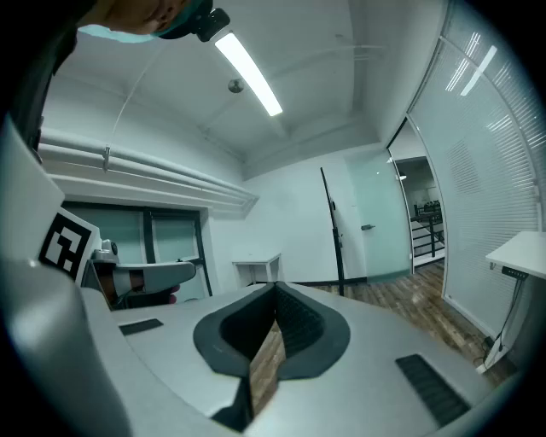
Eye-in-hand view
Distance from the surface at (x=300, y=201) to the surface at (x=233, y=242) in meters?
1.62
Of the surface at (x=372, y=136) and the stand at (x=333, y=230), which one is farther from the camera?
surface at (x=372, y=136)
I need the actual distance from the surface at (x=252, y=199) to the stand at (x=333, y=230), not the on-screen one. (Unit: meters)
2.26
What is the distance between the camera and the surface at (x=300, y=201) in meters?
2.52
What's the z-distance of the surface at (x=305, y=141) from the camera in meters?
2.58
Say the depth of the surface at (x=376, y=229). (Unit: meters)
1.89
How far is the surface at (x=386, y=272) from me, looking through this camera in meters?
1.79
For the log: distance between the surface at (x=376, y=229) and the surface at (x=372, y=136) in meters?
1.87
